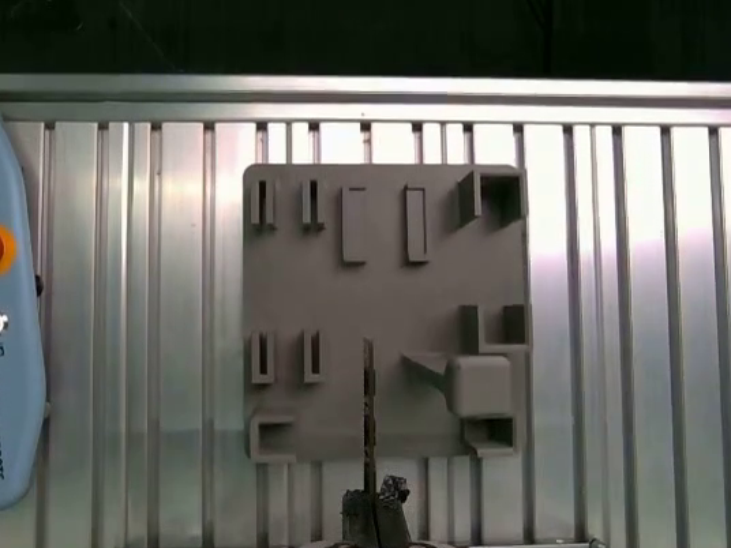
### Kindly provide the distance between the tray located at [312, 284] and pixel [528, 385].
17.9 centimeters

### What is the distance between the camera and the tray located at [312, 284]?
39.3 centimeters

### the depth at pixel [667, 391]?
42.0 centimeters

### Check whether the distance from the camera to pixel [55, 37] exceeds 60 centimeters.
Yes

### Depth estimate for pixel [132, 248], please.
38.9 centimeters

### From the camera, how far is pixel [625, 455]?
41.3 centimeters

